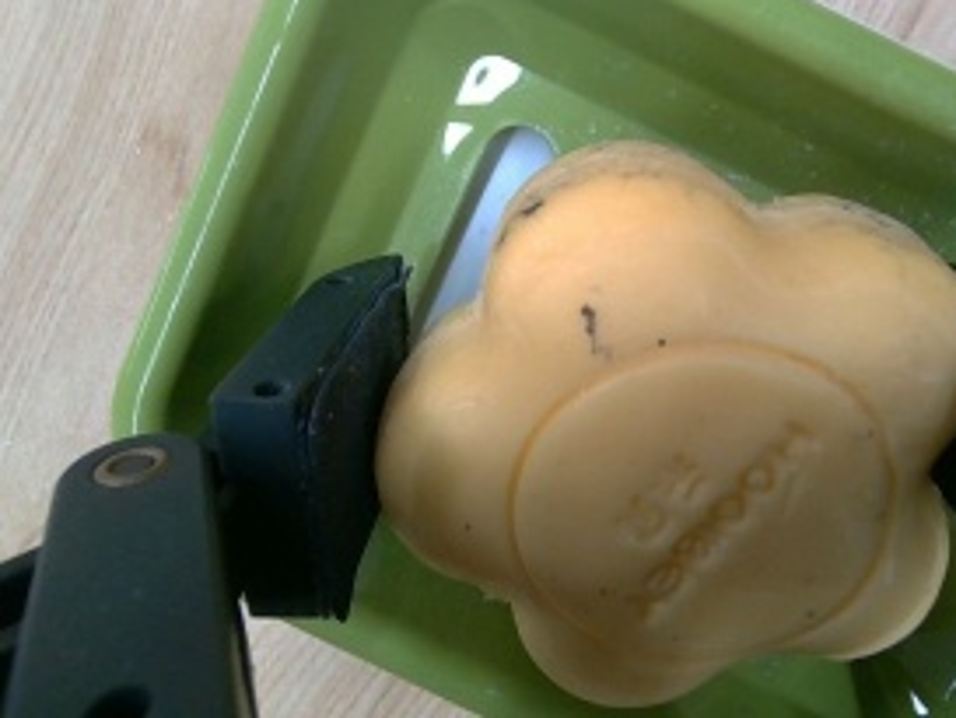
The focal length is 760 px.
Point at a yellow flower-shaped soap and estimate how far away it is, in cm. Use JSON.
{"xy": [674, 415], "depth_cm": 6.1}
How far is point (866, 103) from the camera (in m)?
0.08
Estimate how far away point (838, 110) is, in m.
0.09
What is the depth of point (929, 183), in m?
0.09
